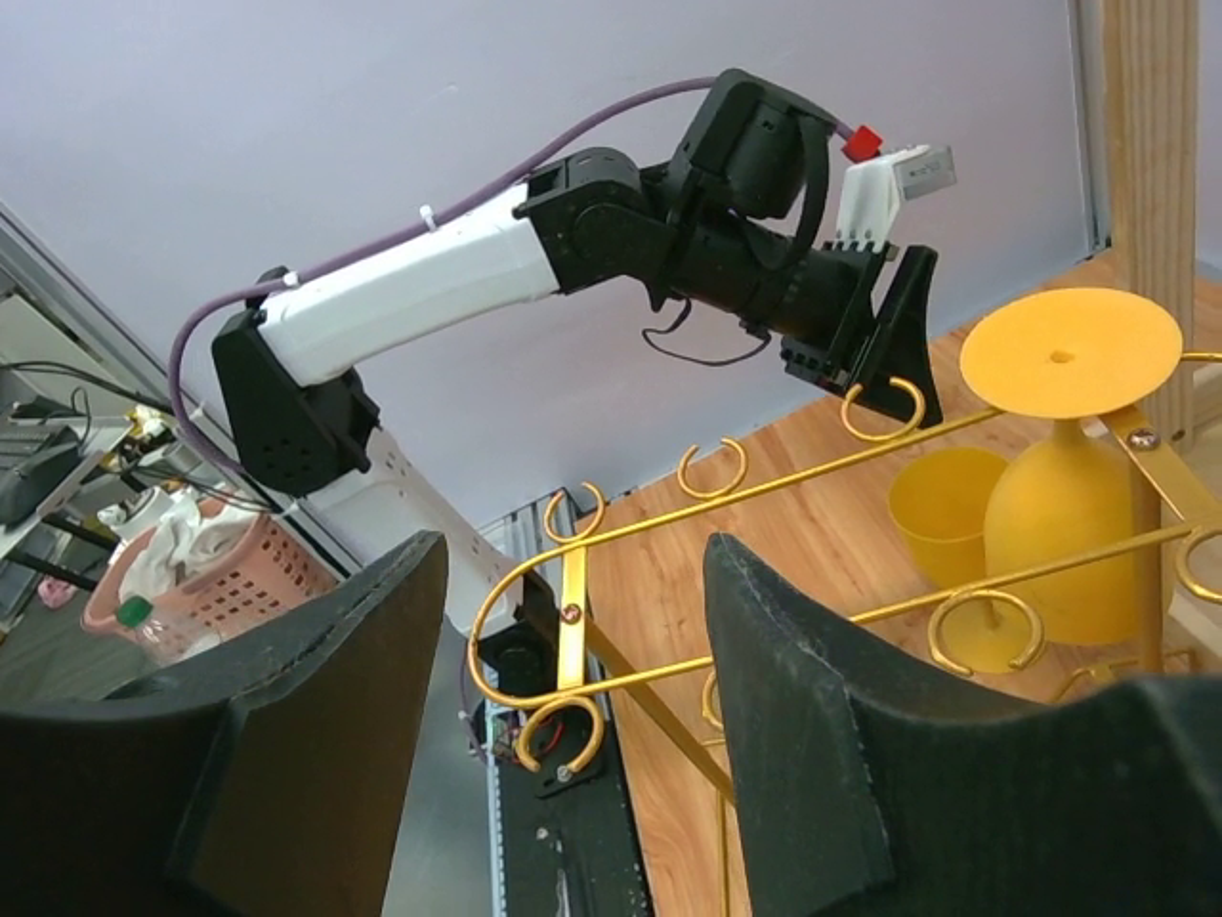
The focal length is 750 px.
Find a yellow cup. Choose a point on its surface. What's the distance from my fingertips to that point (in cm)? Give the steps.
Where the fingertips would meet: pixel (573, 551), depth ≈ 14.9 cm
Yellow cup: pixel (940, 495), depth ≈ 52.2 cm
Forward = object depth − fingertip depth = 52.2 − 14.9 = 37.3 cm
Right of the fingertips ≈ 24.3 cm
Down from the fingertips ≈ 1.0 cm
Total distance = √(forward² + right² + down²) = √(37.3² + 24.3² + 1.0²) = 44.5 cm
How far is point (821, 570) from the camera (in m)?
0.697
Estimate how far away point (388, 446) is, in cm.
54.8
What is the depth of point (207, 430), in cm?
81.6
